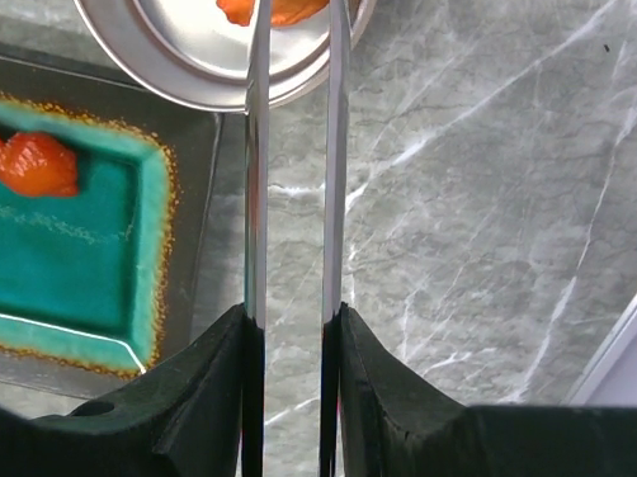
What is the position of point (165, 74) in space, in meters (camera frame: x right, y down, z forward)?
(-0.062, -0.067, 0.204)

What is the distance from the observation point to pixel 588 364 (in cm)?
32.1

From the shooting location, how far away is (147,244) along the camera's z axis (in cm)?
27.2

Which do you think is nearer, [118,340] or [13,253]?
[13,253]

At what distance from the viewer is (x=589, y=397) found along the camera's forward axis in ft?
1.10

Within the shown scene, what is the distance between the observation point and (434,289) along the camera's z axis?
29.8 cm

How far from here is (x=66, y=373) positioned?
12.32 inches

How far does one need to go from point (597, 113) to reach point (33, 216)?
299 mm

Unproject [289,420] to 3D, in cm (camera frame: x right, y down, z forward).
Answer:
(-2.1, 13.0, 35.3)

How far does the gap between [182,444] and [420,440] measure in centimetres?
4.1

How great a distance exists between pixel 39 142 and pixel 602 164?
281mm

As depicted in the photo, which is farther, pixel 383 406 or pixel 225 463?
pixel 225 463

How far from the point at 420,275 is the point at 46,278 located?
221 millimetres

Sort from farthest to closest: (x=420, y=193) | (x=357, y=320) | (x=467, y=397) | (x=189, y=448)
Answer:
(x=467, y=397) → (x=420, y=193) → (x=357, y=320) → (x=189, y=448)

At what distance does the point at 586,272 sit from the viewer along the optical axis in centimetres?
29.0

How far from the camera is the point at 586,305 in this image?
0.30 m

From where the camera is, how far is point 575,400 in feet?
1.10

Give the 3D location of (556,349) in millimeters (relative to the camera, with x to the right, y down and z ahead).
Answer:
(151, 71, 316)

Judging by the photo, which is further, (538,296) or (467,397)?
(467,397)

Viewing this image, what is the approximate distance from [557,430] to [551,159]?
25.5cm

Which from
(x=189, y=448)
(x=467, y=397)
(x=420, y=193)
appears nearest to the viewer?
(x=189, y=448)

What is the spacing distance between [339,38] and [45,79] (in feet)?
0.49

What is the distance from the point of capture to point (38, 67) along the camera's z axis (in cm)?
22.0
